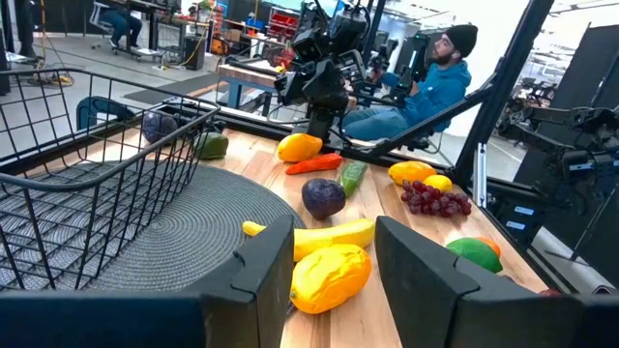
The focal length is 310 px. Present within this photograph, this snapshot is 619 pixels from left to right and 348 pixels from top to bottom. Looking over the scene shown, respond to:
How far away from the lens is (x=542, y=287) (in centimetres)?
42.9

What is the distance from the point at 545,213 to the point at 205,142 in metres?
0.817

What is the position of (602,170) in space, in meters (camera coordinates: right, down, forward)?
(0.629, -0.014, 0.671)

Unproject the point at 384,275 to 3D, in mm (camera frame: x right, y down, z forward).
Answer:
(22, 30, 95)

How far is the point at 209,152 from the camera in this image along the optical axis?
55.4 centimetres

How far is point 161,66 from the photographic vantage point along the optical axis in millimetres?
4695

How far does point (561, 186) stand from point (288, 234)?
35.69 inches

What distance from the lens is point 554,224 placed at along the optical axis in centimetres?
235.0

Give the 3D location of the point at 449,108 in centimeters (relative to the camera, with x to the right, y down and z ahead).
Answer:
(31.0, -15.4, 70.3)

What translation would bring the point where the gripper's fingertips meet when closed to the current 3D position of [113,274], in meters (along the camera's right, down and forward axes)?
(-0.193, 0.071, 0.177)

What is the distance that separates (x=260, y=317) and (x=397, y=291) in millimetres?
42

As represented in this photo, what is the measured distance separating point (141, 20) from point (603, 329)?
6020 mm

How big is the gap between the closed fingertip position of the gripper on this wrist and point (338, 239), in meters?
0.266

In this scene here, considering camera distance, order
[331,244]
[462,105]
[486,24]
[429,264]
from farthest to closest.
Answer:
[486,24]
[462,105]
[331,244]
[429,264]

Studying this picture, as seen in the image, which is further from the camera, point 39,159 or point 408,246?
point 39,159

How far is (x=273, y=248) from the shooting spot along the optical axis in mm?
78

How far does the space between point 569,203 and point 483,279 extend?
0.926 metres

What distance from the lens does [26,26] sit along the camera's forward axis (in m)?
3.415

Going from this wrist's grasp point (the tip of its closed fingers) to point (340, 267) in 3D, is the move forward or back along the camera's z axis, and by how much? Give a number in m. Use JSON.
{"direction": "forward", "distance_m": 0.192}

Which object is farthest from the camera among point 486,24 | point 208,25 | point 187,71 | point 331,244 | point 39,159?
point 187,71

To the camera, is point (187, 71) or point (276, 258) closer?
point (276, 258)

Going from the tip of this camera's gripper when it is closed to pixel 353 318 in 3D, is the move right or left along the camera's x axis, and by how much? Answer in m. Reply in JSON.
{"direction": "right", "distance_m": 0.031}

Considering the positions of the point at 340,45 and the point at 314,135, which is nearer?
the point at 340,45

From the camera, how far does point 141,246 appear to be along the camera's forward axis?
1.077 feet

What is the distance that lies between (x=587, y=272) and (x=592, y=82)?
1288 mm

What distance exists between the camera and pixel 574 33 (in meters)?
3.377

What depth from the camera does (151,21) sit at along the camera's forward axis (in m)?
4.684
